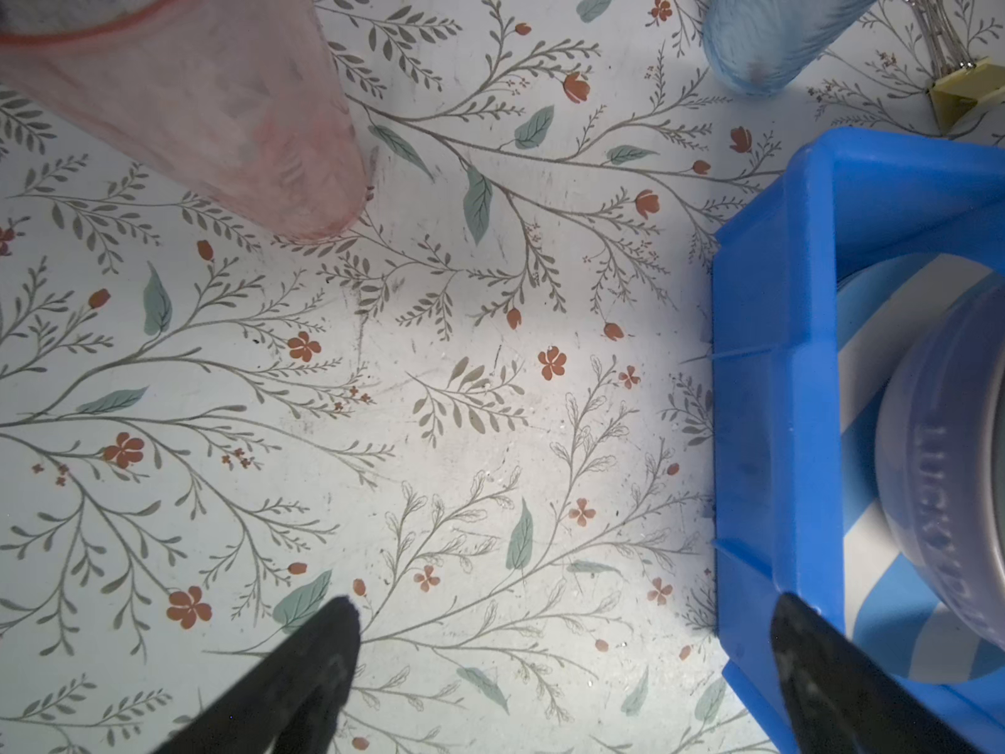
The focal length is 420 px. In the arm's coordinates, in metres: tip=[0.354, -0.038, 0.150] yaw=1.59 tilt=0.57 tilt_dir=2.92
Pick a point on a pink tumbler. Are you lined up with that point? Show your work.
Pink tumbler: pixel (184, 109)
Where the gripper would land: (516, 501)
Error right in the picture: about -0.094 m
Error up in the picture: about 0.117 m
Picture right, in the arm's axes = (cos(yaw), sin(yaw)) = (cos(1.59), sin(1.59)) = (-0.019, 1.000)
Picture up, in the arm's axes = (-sin(yaw), cos(yaw)) = (-1.000, -0.019)
Move = error right * picture right + error up * picture up = -0.094 * (-0.019, 1.000) + 0.117 * (-1.000, -0.019) = (-0.115, -0.096) m
Goal = tip + move = (0.354, -0.038) + (-0.115, -0.096) = (0.239, -0.134) m
Length of the move = sqrt((-0.115)^2 + (-0.096)^2) = 0.150 m
Lined up (within 0.02 m)? 0.150 >= 0.02, so no
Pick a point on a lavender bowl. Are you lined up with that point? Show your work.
Lavender bowl: pixel (935, 456)
Where the gripper would land: (516, 501)
Error right in the picture: about 0.147 m
Error up in the picture: about 0.029 m
Picture right, in the arm's axes = (cos(yaw), sin(yaw)) = (cos(1.59), sin(1.59)) = (-0.019, 1.000)
Picture up, in the arm's axes = (-sin(yaw), cos(yaw)) = (-1.000, -0.019)
Move = error right * picture right + error up * picture up = 0.147 * (-0.019, 1.000) + 0.029 * (-1.000, -0.019) = (-0.032, 0.146) m
Goal = tip + move = (0.354, -0.038) + (-0.032, 0.146) = (0.322, 0.108) m
Length of the move = sqrt((-0.032)^2 + 0.146^2) = 0.149 m
Lined up (within 0.02 m)? 0.149 >= 0.02, so no
